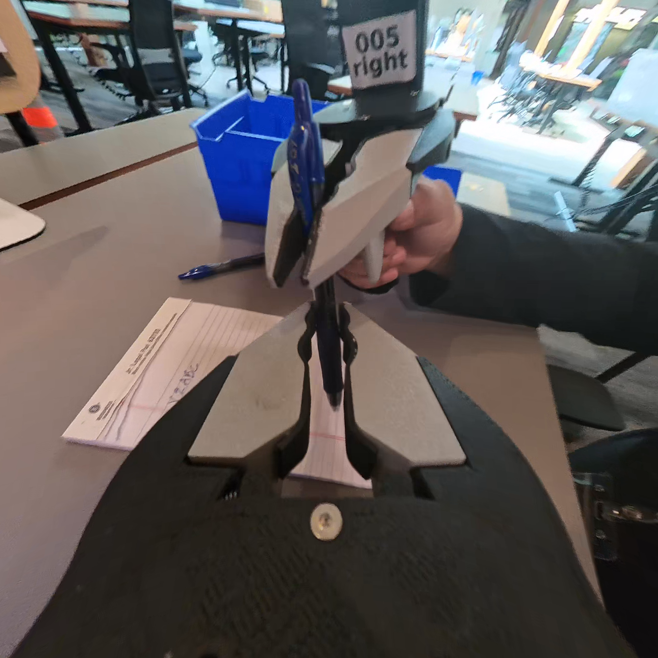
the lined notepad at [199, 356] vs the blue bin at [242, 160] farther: The blue bin.
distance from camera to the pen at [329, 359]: 132 millimetres.
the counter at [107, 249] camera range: 291 millimetres.
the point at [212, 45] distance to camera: 4526 millimetres.
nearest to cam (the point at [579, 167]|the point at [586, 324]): The point at [586, 324].
